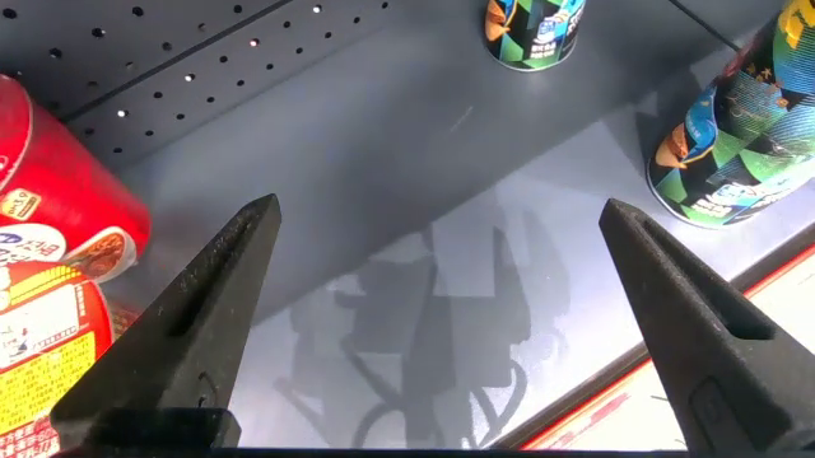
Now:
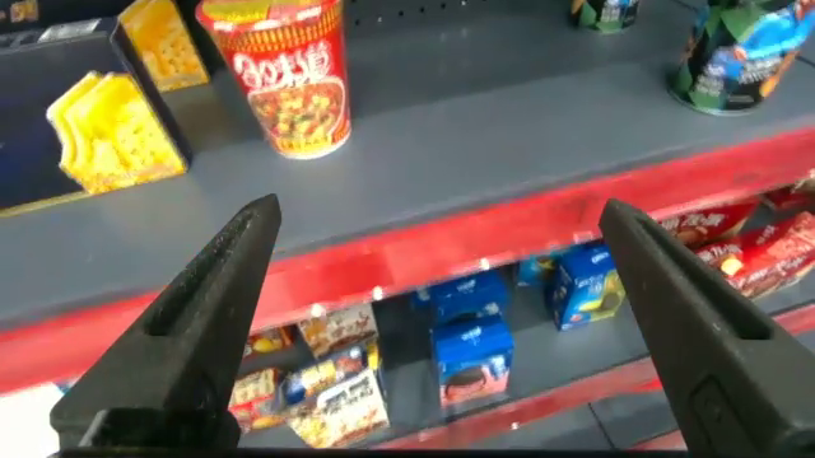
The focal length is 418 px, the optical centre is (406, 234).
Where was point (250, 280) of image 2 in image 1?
on the gripper
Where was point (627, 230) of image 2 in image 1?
on the gripper
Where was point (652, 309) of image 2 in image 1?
on the gripper
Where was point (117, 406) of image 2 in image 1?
on the gripper
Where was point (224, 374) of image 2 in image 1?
on the gripper
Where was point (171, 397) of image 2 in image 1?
on the gripper
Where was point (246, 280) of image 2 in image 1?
on the gripper
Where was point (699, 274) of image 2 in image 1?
on the gripper
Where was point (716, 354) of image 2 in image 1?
on the gripper
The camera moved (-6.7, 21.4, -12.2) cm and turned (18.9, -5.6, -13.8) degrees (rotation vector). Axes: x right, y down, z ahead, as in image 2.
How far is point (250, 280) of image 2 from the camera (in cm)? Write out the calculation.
Match in image 1: it moves with the camera, so can't triangulate
Depth ≈ 10.6 cm
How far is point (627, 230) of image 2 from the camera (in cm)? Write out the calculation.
Match in image 1: it moves with the camera, so can't triangulate
Depth ≈ 11.5 cm
